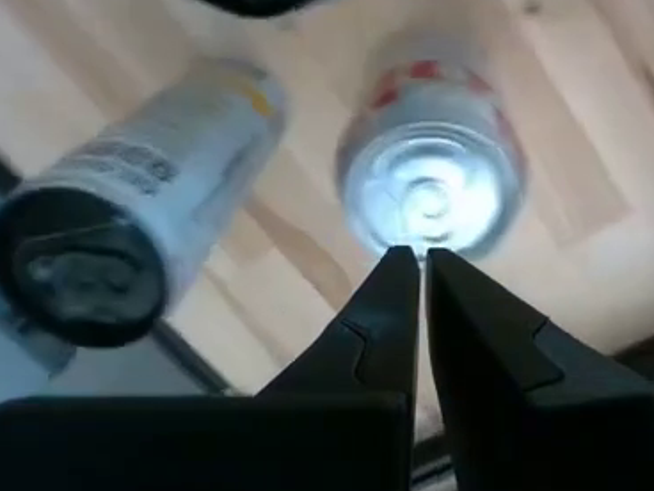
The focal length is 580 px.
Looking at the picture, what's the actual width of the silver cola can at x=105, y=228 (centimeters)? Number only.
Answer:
5.0
